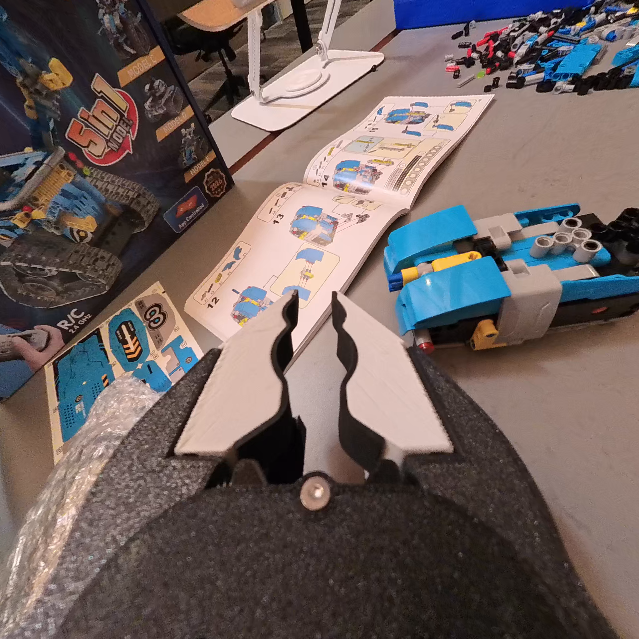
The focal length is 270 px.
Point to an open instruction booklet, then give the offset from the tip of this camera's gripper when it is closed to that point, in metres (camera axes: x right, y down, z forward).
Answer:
(321, 214), offset (0.002, -0.079, 0.085)

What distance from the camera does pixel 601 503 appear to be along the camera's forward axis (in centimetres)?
11.7

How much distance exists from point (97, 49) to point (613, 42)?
0.488 metres

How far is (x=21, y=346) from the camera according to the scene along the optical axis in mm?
237

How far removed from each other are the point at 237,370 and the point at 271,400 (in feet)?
0.056

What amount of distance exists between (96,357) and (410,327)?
27.4 cm

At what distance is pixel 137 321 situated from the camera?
0.839 feet

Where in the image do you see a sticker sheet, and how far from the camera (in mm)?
(114, 352), 242 mm

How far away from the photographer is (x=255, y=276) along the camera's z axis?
23.5cm

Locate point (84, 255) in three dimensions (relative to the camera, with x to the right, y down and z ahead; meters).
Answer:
(-0.214, -0.058, 0.245)

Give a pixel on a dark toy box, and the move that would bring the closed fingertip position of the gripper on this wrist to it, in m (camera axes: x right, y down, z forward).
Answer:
(86, 166), offset (-0.190, -0.110, 0.066)

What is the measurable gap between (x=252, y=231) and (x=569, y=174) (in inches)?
10.50

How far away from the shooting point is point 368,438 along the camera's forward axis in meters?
0.069

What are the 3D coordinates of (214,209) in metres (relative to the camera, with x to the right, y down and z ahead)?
(-0.127, -0.133, 0.322)

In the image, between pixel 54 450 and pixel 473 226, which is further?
pixel 54 450

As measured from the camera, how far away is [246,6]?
0.897 ft

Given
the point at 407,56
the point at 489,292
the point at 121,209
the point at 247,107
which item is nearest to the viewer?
the point at 489,292

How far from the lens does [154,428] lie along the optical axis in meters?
0.067

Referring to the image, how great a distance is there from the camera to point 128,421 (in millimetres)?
162

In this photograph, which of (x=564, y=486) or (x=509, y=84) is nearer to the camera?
(x=564, y=486)
